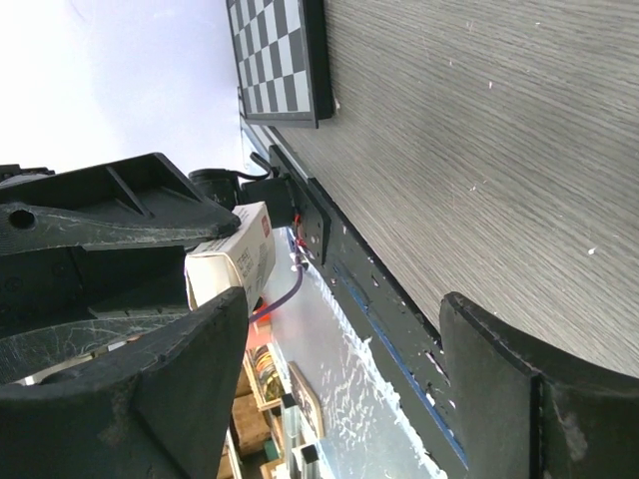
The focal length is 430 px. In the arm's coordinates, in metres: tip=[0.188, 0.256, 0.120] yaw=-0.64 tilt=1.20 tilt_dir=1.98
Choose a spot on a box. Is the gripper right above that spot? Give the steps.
Box: at (231, 261)
Where the gripper would land: (569, 246)
Offset right in the image ≈ -0.016 m
Offset up in the image ≈ 0.013 m (measured parallel to the ground, though from here the point appears below the landing spot)
Image right, in the arm's axes = (cos(yaw), sin(yaw)) = (cos(-0.64), sin(-0.64)) = (0.802, -0.597)
Image up, in the arm's axes = (-sin(yaw), cos(yaw)) = (0.597, 0.802)
Move = offset right * image right + offset up * image up = -0.016 * (0.802, -0.597) + 0.013 * (0.597, 0.802) = (-0.005, 0.020) m
New position = tip + move = (0.188, 0.256) + (-0.005, 0.020) = (0.183, 0.276) m
Distance to move = sqrt((-0.005)^2 + 0.020^2) = 0.021 m
Lined up (within 0.02 m)? 0.021 >= 0.02, so no
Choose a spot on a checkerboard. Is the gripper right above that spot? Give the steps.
Checkerboard: at (278, 40)
Where the gripper would land: (569, 246)
Offset right in the image ≈ -0.343 m
Offset up in the image ≈ 0.100 m
Image right, in the arm's axes = (cos(yaw), sin(yaw)) = (cos(-0.64), sin(-0.64)) = (0.802, -0.597)
Image up, in the arm's axes = (-sin(yaw), cos(yaw)) = (0.597, 0.802)
Move = offset right * image right + offset up * image up = -0.343 * (0.802, -0.597) + 0.100 * (0.597, 0.802) = (-0.215, 0.285) m
New position = tip + move = (0.188, 0.256) + (-0.215, 0.285) = (-0.027, 0.541) m
Distance to move = sqrt((-0.215)^2 + 0.285^2) = 0.357 m
Lined up (within 0.02 m)? 0.357 >= 0.02, so no
